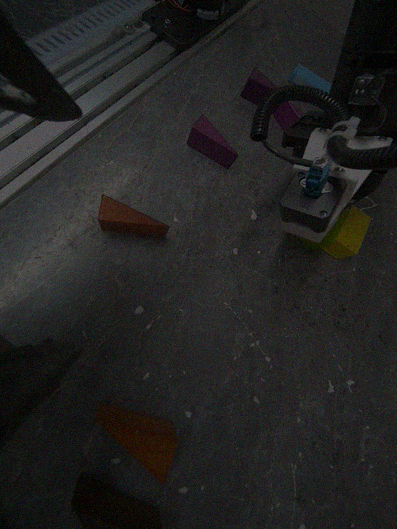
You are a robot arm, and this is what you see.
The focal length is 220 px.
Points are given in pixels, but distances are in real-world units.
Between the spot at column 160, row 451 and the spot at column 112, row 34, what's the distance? Around 0.444 m, point to point.
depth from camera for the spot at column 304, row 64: Approximately 0.339 m.
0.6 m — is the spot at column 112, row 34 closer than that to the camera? Yes.
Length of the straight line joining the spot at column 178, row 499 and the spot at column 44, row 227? Somewhere around 0.251 m.
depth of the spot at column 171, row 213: About 0.238 m from the camera.
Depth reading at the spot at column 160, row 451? Close to 0.176 m.
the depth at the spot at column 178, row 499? About 0.204 m from the camera.
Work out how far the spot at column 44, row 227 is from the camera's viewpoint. I'd estimate 0.205 m.
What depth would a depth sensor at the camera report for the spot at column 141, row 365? About 0.210 m.
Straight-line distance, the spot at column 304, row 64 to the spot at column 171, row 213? About 0.362 m, straight-line.
